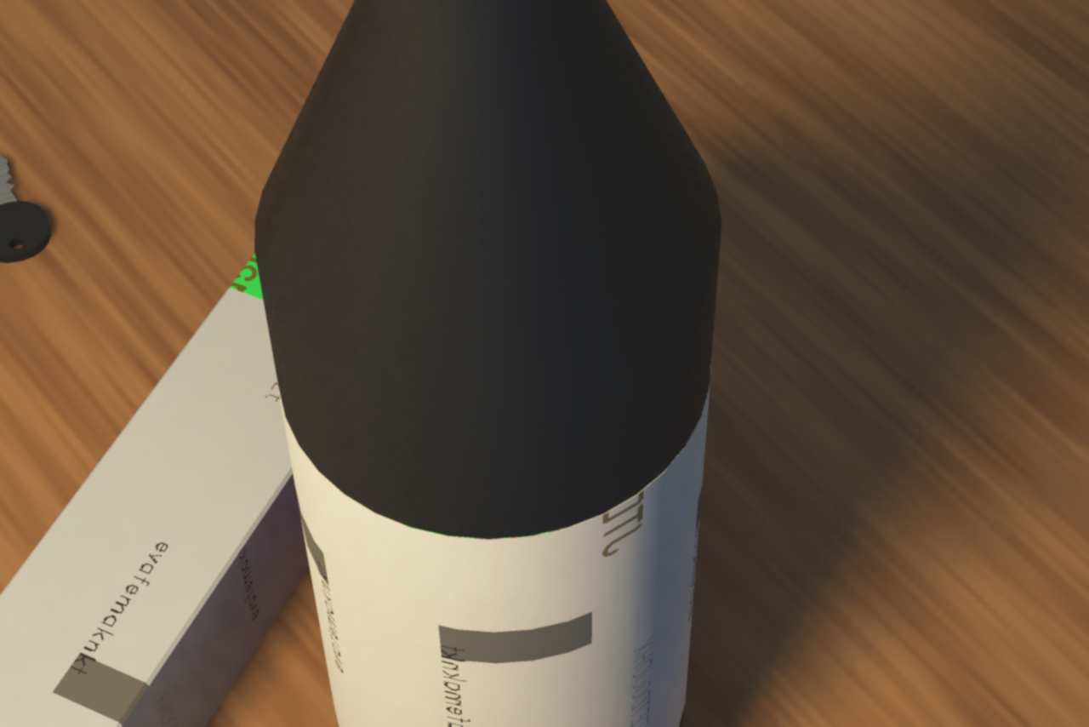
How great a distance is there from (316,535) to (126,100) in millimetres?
278

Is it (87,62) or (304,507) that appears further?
(87,62)

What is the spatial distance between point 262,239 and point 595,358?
5.9cm

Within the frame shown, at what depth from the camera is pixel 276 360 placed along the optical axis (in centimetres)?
36.1

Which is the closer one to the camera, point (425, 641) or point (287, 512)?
point (425, 641)

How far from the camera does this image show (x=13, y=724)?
1.515 ft

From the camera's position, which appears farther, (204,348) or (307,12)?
(307,12)

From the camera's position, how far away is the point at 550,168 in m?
0.315

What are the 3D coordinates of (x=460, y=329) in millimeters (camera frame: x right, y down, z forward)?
(-12, -5, 325)

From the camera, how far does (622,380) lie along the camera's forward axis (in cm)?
33.7

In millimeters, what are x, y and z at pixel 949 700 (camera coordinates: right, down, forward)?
(95, 79, 510)

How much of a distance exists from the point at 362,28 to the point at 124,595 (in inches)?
8.11

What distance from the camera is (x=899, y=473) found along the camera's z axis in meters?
0.550

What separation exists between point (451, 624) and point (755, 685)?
0.490 ft

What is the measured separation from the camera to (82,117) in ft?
2.070

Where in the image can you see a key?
(19,222)

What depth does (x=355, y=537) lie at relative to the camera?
0.374m

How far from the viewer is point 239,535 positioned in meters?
0.491
